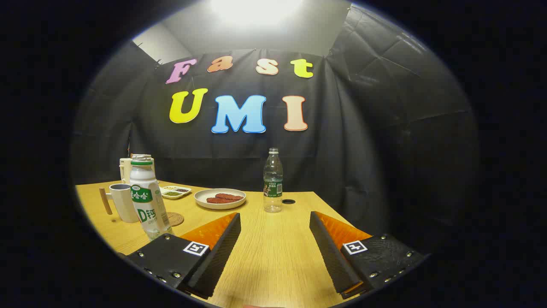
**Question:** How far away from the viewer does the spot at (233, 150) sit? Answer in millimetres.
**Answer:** 842mm

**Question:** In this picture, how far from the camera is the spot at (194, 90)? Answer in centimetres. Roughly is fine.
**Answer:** 86cm

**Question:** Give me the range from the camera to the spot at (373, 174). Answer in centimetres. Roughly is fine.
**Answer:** 61cm

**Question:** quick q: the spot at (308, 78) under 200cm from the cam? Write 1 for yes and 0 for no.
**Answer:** 1

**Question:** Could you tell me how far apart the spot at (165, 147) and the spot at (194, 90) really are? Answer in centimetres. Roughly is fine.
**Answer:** 58cm

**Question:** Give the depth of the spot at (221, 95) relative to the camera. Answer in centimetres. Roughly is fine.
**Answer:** 85cm

